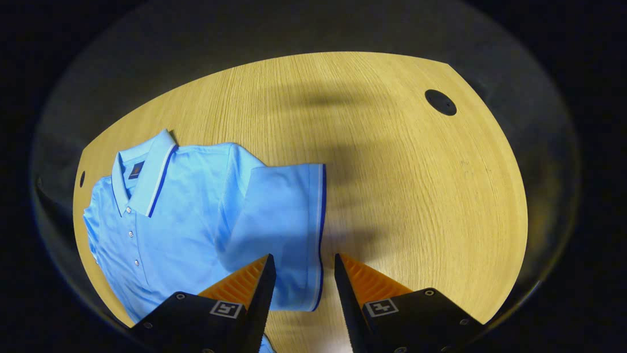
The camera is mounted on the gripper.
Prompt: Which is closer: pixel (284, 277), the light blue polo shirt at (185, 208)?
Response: Pixel (284, 277) is closest.

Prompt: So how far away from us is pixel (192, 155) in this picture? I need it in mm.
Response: Depth: 167 mm.

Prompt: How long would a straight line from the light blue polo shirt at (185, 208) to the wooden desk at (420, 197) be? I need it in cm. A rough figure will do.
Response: That's roughly 23 cm.

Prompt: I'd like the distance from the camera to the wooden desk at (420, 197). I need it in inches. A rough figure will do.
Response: Around 6 in.

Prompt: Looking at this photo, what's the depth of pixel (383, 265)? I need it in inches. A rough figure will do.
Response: It's about 5 in away.

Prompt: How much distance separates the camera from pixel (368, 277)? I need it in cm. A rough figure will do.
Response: The depth is 10 cm.

